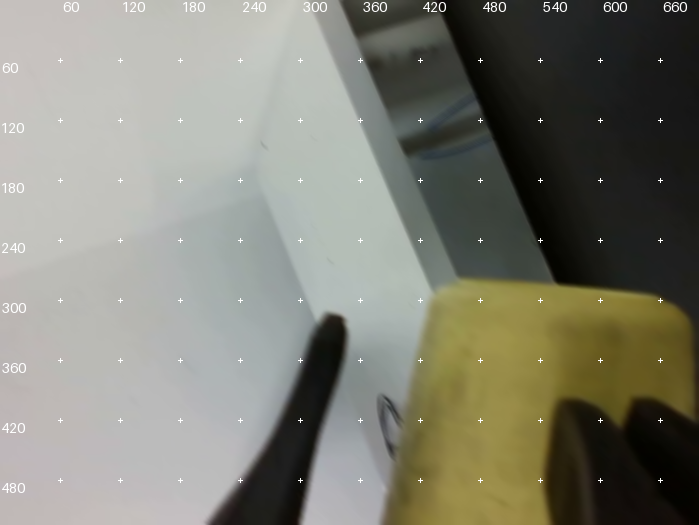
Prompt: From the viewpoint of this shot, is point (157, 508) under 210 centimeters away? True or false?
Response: true

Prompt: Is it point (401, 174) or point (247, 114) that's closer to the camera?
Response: point (401, 174)

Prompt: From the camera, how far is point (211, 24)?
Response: 75.6 centimeters

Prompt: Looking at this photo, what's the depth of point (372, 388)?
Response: 109.1 centimeters

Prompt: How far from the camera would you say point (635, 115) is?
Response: 48.4 centimeters

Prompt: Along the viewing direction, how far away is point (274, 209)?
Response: 127.4 centimeters

